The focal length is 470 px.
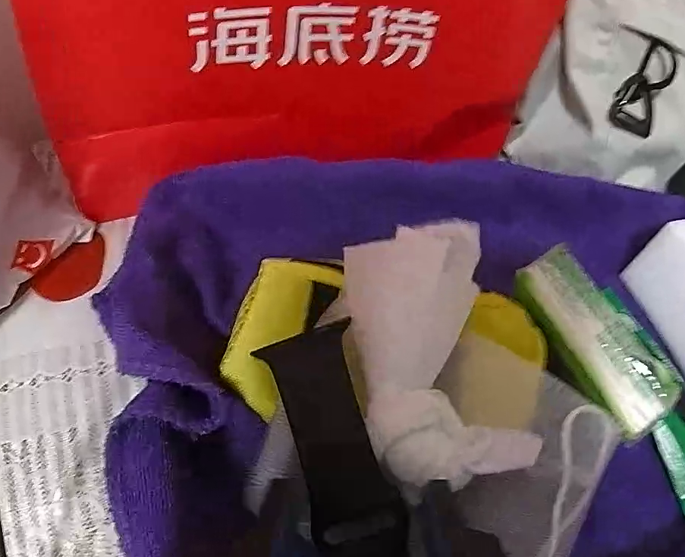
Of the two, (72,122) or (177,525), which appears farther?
(72,122)

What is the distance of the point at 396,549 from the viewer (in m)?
0.10

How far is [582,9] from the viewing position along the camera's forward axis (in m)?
0.21

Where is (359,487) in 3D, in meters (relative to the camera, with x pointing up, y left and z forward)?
(-0.054, -0.004, 0.113)

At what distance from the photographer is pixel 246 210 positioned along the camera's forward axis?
0.632 feet

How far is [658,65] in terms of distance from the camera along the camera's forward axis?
212mm

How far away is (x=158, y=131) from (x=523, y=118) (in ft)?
0.67

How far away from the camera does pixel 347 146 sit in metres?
0.21

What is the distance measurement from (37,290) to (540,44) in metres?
0.26

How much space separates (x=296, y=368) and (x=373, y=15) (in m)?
0.14

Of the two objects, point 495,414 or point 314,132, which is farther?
point 314,132

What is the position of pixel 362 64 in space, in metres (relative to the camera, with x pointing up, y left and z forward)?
(0.091, -0.008, 0.181)

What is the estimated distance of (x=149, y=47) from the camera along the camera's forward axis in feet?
0.50

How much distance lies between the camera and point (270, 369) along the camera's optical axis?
0.14m

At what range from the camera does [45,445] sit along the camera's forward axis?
0.14 m

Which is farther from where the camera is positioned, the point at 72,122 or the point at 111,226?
the point at 111,226

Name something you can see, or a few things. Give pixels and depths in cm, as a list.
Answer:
- crumpled white tissue (420, 334): 13.2 cm
- purple towel (632, 543): 14.3 cm
- yellow sponge (507, 357): 14.4 cm
- black strap (322, 410): 12.5 cm
- red paper bag (291, 0): 15.2 cm
- green tissue pack (595, 341): 14.4 cm

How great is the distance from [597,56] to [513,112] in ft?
0.23
